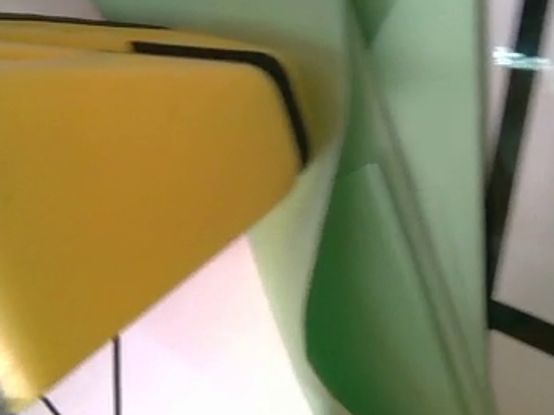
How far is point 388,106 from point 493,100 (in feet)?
0.049

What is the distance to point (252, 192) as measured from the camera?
0.235 ft

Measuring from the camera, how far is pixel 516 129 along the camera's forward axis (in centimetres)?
7.3

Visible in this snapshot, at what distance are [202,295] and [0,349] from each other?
7.1 centimetres

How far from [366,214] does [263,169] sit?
2.3cm

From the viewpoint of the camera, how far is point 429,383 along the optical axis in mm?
86

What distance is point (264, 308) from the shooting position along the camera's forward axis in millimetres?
114

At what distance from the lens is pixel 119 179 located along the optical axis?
64 millimetres

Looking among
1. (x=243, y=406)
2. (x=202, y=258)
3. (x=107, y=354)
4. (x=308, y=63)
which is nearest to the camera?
(x=202, y=258)

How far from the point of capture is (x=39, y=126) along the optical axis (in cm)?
6.0

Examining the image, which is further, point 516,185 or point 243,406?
point 243,406

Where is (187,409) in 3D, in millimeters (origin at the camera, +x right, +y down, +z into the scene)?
(-20, 46, 142)

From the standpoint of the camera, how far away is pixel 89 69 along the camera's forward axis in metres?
0.062

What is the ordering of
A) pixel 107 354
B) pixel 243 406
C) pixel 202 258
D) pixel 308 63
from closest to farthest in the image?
pixel 202 258
pixel 308 63
pixel 243 406
pixel 107 354

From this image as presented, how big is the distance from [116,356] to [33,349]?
112 millimetres

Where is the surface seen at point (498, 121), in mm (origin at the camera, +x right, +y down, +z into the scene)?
(26, -10, 74)

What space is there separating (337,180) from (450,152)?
0.018 metres

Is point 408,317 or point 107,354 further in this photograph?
point 107,354

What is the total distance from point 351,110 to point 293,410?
0.182ft

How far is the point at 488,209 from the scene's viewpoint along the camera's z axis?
3.02 inches

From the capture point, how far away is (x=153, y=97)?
6.5cm

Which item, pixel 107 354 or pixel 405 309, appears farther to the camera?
pixel 107 354

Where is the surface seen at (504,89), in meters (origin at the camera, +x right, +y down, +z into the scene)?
(0.026, -0.014, 0.073)
